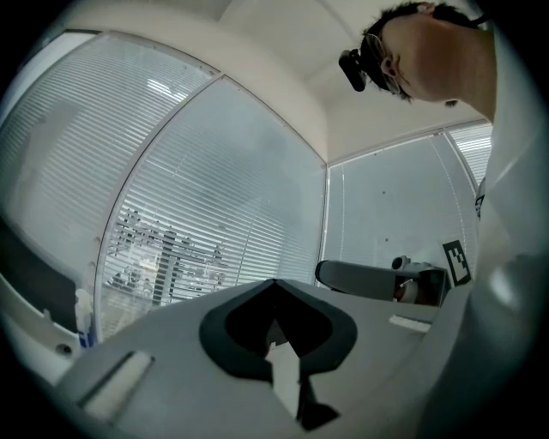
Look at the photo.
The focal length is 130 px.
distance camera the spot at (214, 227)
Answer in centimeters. 50.7
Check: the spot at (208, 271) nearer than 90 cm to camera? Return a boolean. true
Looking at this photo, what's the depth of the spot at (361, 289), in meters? 0.086
